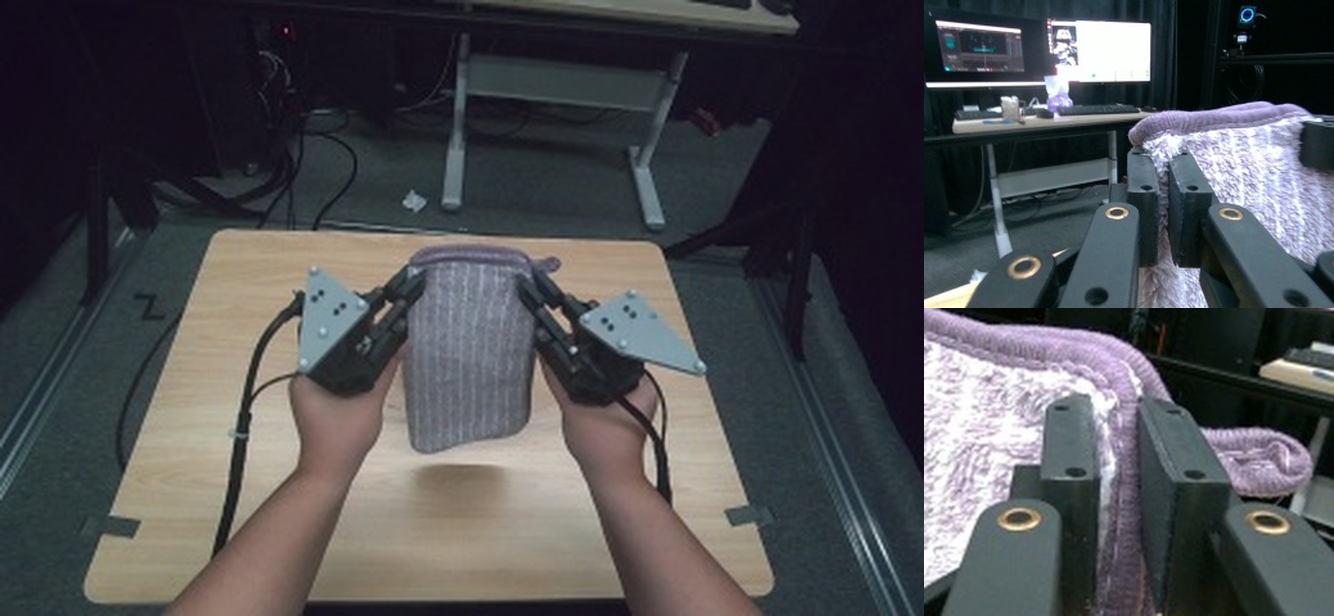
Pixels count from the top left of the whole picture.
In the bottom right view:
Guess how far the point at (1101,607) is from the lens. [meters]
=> The point at (1101,607) sits about 0.089 meters away.
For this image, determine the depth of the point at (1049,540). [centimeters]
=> It's about 6.5 centimeters away.
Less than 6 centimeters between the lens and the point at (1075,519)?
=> No
